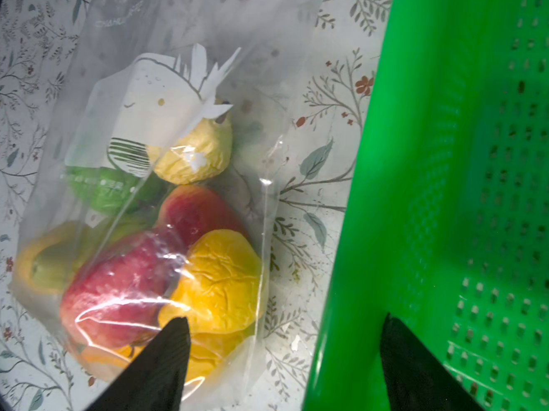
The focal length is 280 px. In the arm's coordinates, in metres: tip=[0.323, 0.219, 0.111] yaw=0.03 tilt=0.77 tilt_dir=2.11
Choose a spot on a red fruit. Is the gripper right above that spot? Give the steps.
Red fruit: at (113, 300)
Going straight down, the gripper lands at: (341, 287)
Offset right in the picture ≈ -0.101 m
Offset up in the picture ≈ -0.001 m
Picture right, in the arm's axes = (cos(yaw), sin(yaw)) = (cos(0.03), sin(0.03)) = (1.000, 0.030)
Picture up, in the arm's axes = (-sin(yaw), cos(yaw)) = (-0.030, 1.000)
Move = offset right × picture right + offset up × picture up = -0.101 × (1.000, 0.030) + (-0.001) × (-0.030, 1.000) = (-0.101, -0.004) m
Target = tip + move = (0.323, 0.219) + (-0.101, -0.004) = (0.222, 0.215) m
Length of the move = √((-0.101)² + (-0.004)²) = 0.101 m
Lined up (within 0.02 m)? 0.101 ≥ 0.02, so no
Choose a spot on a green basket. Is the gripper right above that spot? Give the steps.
Green basket: at (520, 233)
Going straight down, the gripper lands at: (341, 287)
Offset right in the picture ≈ 0.090 m
Offset up in the picture ≈ 0.030 m
Picture right, in the arm's axes = (cos(yaw), sin(yaw)) = (cos(0.03), sin(0.03)) = (1.000, 0.030)
Picture up, in the arm's axes = (-sin(yaw), cos(yaw)) = (-0.030, 1.000)
Move = offset right × picture right + offset up × picture up = 0.090 × (1.000, 0.030) + 0.030 × (-0.030, 1.000) = (0.089, 0.033) m
Target = tip + move = (0.323, 0.219) + (0.089, 0.033) = (0.412, 0.252) m
Length of the move = √(0.089² + 0.033²) = 0.095 m
Lined up (within 0.02 m)? 0.095 ≥ 0.02, so no
